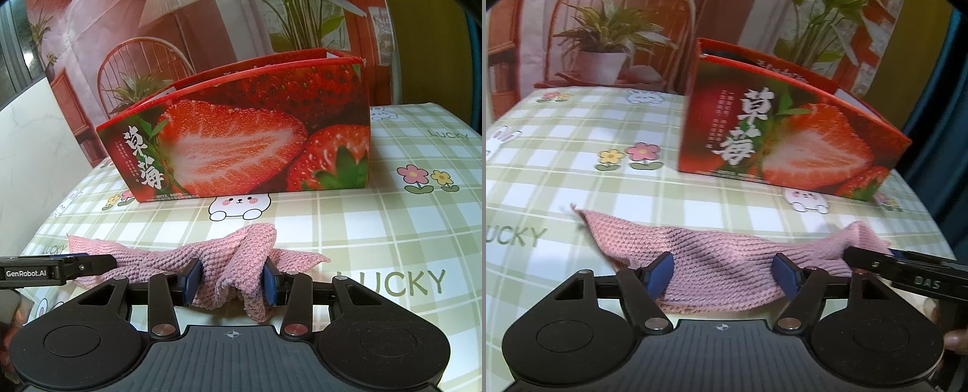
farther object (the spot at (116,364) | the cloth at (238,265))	The cloth at (238,265).
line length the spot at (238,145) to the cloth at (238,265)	13 centimetres.
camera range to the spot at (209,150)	22 centimetres.
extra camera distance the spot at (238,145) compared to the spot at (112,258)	5 centimetres.
